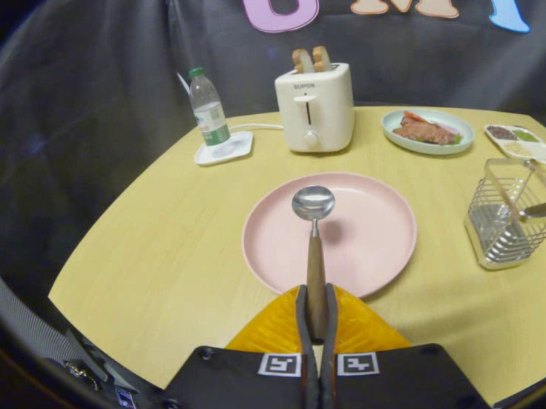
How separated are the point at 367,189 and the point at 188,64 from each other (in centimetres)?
86.6

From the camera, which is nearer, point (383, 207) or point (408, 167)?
point (383, 207)

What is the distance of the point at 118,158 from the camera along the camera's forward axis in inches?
28.23

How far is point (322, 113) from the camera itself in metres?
0.393

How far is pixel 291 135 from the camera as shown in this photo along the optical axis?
453 millimetres

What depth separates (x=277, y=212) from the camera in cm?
34.7

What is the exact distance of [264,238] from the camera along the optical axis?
31.5 centimetres

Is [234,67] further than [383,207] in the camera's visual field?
Yes

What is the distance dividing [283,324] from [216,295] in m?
0.194

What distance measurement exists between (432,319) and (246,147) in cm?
51.8

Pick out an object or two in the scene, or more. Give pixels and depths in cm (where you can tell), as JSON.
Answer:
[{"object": "wire cutlery holder", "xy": [507, 224]}, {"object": "pink plate", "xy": [373, 235], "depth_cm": 27.7}, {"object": "clear water bottle", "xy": [208, 109]}, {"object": "spoon", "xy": [314, 228]}, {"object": "small white coaster", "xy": [222, 151], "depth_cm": 55.3}, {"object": "small divided tray", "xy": [519, 141], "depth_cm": 30.5}]

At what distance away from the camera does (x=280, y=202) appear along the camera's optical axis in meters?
0.356

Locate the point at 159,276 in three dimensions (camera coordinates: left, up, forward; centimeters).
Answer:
(16.6, -11.7, 30.9)

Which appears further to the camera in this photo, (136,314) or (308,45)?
(308,45)

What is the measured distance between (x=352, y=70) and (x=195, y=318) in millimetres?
834

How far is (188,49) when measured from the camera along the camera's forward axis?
2.295 feet

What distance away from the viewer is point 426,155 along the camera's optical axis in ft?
1.261

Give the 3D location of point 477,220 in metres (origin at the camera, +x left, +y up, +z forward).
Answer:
(-0.238, -0.026, 0.212)
